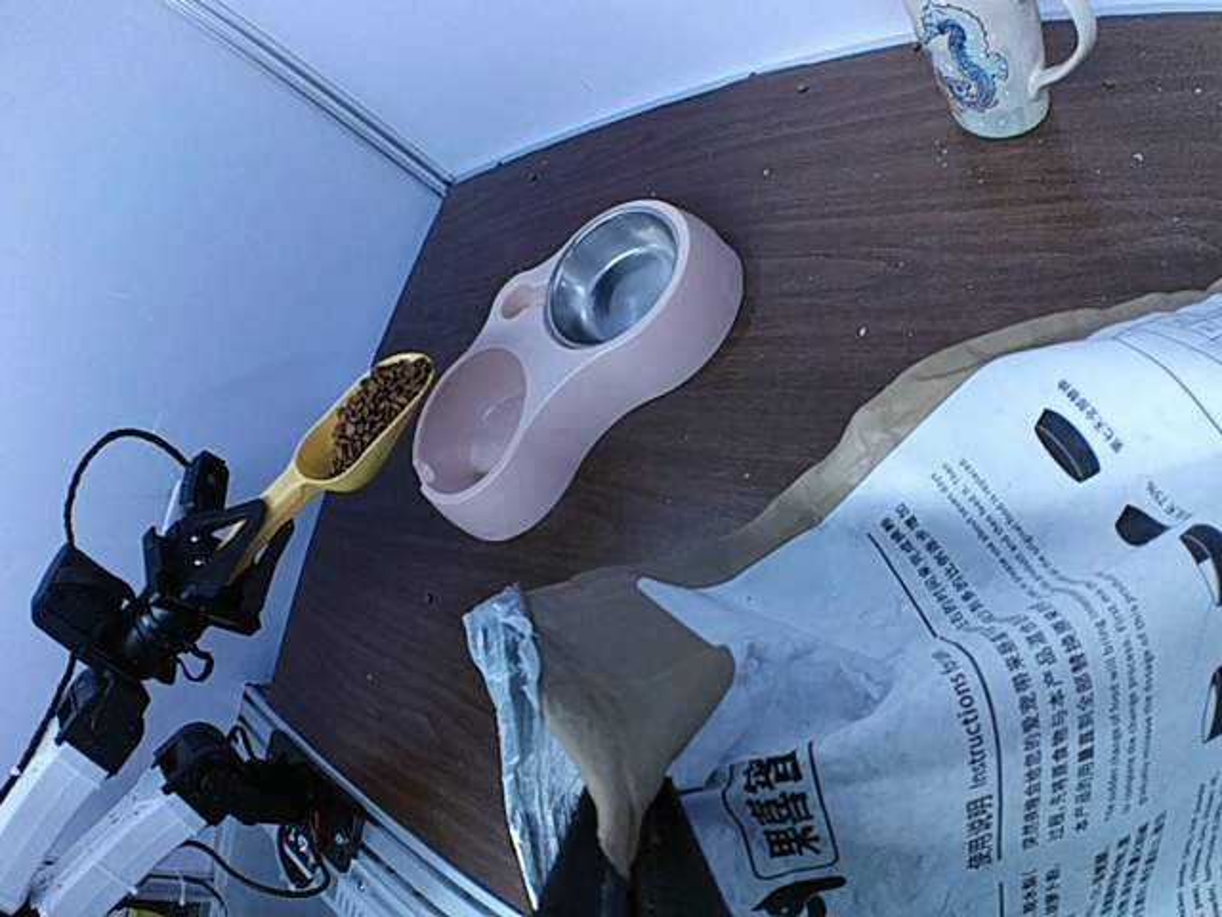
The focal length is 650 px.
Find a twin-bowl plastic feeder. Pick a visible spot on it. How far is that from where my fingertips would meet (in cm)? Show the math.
Where the fingertips would meet: at (631, 801), depth: about 9.2 cm
Twin-bowl plastic feeder: at (545, 367), depth: about 45.3 cm
Forward = object depth - fingertip depth = 45.3 - 9.2 = 36.1 cm
Right of the fingertips: about -5.5 cm
Down from the fingertips: about -11.5 cm
Straight-line distance = sqrt(forward^2 + right^2 + down^2) = sqrt(36.1^2 + (-5.5)^2 + (-11.5)^2) = 38.3 cm
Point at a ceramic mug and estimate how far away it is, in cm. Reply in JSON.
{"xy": [982, 46], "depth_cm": 28.4}
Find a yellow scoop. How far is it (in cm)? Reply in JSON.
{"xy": [308, 476], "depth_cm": 41.5}
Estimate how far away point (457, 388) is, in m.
0.53
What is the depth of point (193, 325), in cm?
61.9
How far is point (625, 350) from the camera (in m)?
0.42
